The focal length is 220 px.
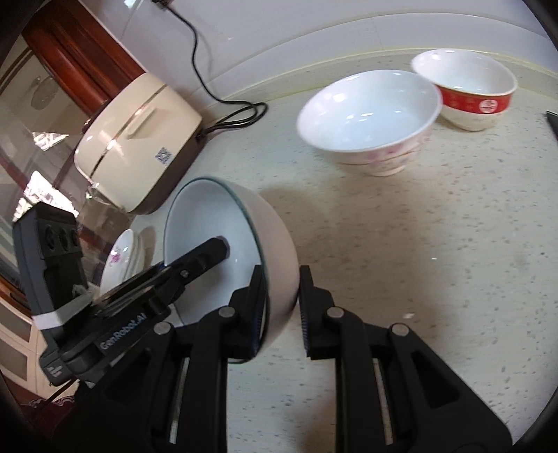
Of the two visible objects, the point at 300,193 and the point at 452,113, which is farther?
the point at 300,193

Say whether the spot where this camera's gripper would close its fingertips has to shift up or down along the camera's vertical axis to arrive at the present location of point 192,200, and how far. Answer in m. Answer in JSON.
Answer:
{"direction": "up", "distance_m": 0.048}

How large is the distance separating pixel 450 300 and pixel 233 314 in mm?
120

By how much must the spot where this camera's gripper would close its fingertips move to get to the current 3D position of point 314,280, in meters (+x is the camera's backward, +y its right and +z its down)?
(-0.017, 0.021, 0.008)

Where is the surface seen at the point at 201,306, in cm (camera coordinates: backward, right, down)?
(-14.6, -6.2, 6.8)

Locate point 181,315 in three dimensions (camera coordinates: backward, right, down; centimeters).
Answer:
(-13.8, -7.7, 7.5)

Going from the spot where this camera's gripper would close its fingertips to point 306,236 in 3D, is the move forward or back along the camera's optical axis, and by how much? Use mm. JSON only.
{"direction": "forward", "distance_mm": 40}

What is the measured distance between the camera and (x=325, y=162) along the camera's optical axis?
0.663 ft

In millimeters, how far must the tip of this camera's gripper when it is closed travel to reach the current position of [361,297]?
52

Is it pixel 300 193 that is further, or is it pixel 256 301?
pixel 300 193

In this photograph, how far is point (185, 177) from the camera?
37.9 centimetres

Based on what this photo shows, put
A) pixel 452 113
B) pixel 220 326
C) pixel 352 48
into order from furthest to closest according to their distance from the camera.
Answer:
1. pixel 352 48
2. pixel 452 113
3. pixel 220 326

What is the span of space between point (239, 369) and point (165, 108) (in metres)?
0.410

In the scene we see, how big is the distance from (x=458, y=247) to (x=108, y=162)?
45.5 centimetres

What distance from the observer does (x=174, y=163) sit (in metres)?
0.350

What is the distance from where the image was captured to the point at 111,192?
0.298 m

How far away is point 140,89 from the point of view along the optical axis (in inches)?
10.70

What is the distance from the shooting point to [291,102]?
31.7cm

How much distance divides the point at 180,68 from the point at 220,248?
469 millimetres

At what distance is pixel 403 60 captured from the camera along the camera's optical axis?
0.633ft

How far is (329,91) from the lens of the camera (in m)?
0.166

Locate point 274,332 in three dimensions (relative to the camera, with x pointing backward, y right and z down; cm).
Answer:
(-8.7, -0.4, 5.2)

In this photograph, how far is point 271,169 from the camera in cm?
24.1

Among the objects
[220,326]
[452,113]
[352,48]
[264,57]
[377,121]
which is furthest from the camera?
[264,57]

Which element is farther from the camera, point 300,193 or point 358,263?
point 300,193

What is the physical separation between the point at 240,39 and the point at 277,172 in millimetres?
268

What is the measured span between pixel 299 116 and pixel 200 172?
24.5 centimetres
